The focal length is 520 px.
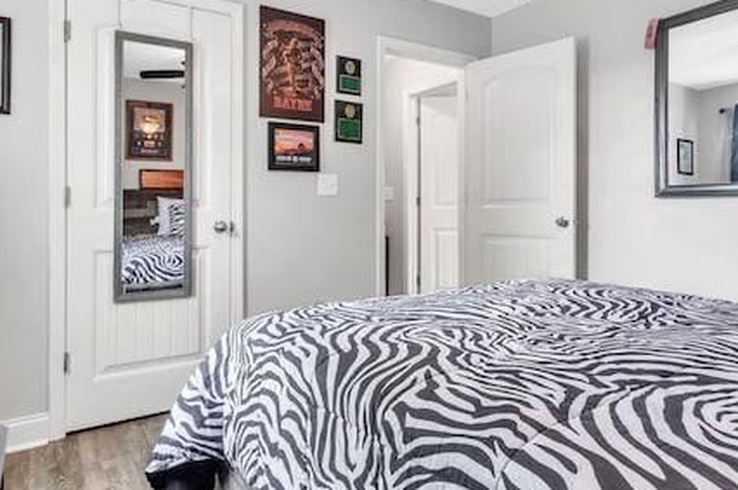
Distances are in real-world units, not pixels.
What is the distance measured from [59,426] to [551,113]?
309 cm

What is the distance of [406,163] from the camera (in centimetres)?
463

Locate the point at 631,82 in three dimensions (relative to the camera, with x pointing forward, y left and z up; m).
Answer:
(2.97, -1.47, 0.93)

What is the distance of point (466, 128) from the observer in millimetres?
3695

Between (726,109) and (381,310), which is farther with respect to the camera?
(726,109)

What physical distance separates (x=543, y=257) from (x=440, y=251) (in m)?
1.35

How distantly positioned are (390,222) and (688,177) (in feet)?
8.17

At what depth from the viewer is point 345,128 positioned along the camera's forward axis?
3069 mm

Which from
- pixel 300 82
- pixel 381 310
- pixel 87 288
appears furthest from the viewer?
pixel 300 82

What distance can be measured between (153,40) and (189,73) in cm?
22

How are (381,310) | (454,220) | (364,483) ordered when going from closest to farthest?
(364,483)
(381,310)
(454,220)

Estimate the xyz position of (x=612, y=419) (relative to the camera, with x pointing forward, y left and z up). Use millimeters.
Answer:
(757, -337, -242)

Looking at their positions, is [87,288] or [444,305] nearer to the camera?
[444,305]

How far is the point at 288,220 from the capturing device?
2.89 metres

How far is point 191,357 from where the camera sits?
8.64ft

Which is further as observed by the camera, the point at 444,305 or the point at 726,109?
the point at 726,109

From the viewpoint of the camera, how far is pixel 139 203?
2402 mm

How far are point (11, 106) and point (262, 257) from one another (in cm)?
135

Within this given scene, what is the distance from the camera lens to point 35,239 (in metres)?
2.17

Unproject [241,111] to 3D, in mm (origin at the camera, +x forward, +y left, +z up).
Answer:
(2676, 682, 712)

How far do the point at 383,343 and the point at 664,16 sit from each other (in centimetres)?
271

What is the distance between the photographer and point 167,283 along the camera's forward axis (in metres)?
2.51

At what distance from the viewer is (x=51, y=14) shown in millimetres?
2146
